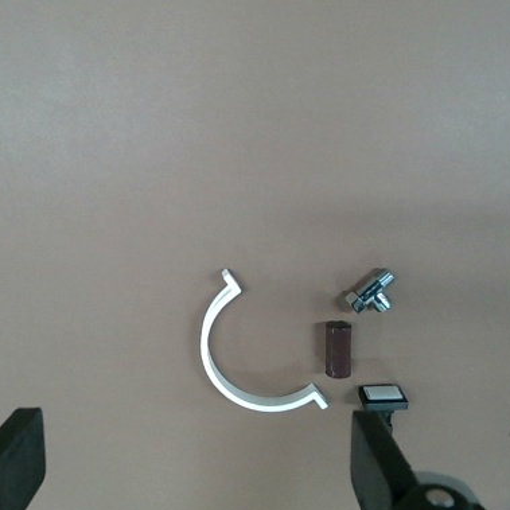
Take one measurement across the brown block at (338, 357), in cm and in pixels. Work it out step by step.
Actual size ≈ 6.7 cm
Opposite edges: (338, 320), (338, 378)
Size in pixels = 378 − 320 = 58 px
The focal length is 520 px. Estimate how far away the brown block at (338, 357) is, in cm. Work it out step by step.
Depth = focal length × actual size / size in pixels = 520 × 6.7 / 58 = 60.1 cm
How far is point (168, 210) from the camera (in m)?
0.588
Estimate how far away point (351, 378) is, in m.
0.626
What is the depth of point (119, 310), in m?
0.605
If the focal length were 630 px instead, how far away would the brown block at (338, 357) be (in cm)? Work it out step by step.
Depth = focal length × actual size / size in pixels = 630 × 6.7 / 58 = 72.8 cm
